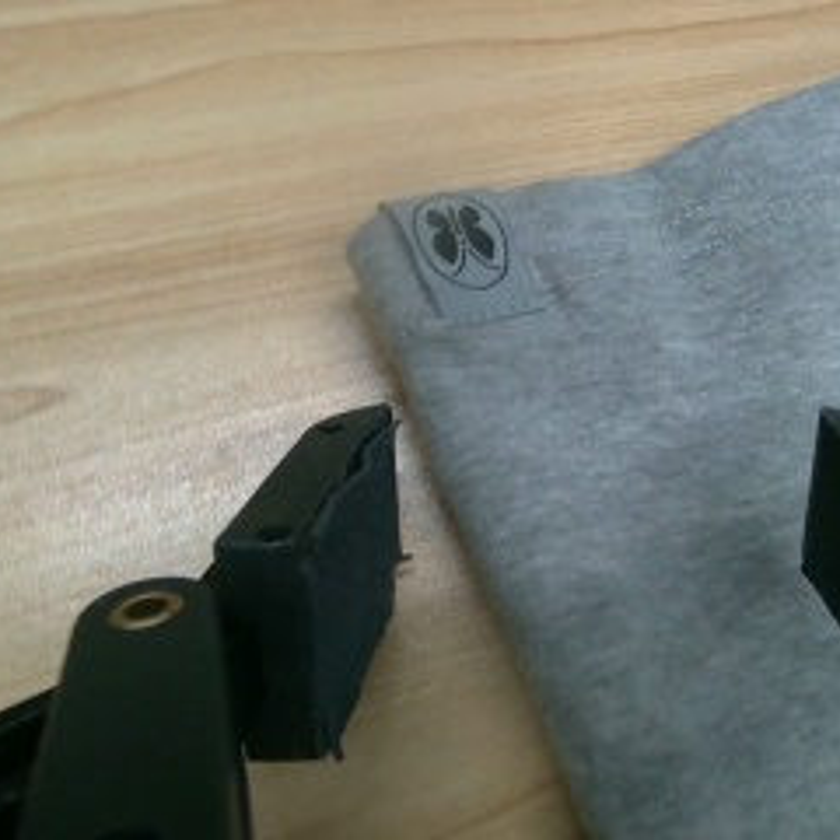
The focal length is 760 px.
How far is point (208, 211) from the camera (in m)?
0.122
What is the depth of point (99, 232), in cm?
11.8
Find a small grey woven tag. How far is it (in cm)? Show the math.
Position in the image: (453, 225)
Edge pixels: (439, 196), (494, 321)
Span in pixels = sqrt((494 - 439)^2 + (321 - 196)^2) = 137 px
Physical span: about 2.2 cm
Depth = focal length * physical span / span in pixels = 760 * 2.2 / 137 = 12.2 cm
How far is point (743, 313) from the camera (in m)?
0.130
